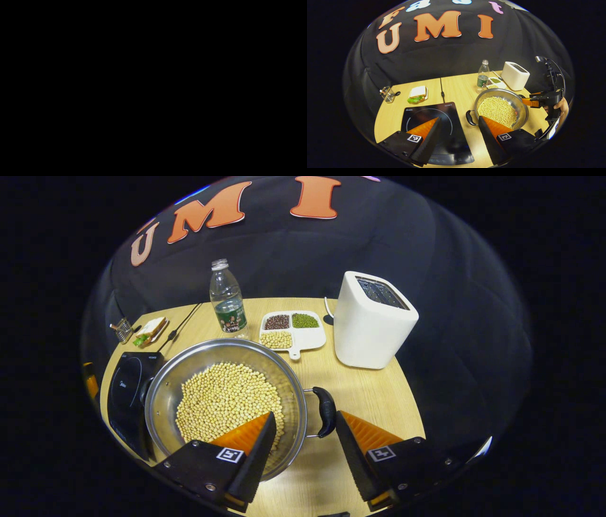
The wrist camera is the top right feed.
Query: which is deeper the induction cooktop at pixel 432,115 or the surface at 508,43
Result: the surface at 508,43
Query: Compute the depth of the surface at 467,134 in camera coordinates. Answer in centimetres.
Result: 24.0 centimetres
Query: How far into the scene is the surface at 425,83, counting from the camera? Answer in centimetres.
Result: 58.3 centimetres
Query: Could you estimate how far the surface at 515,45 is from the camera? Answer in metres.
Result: 0.535 metres
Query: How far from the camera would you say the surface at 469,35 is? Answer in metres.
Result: 0.451 metres
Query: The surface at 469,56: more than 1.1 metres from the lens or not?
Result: nope
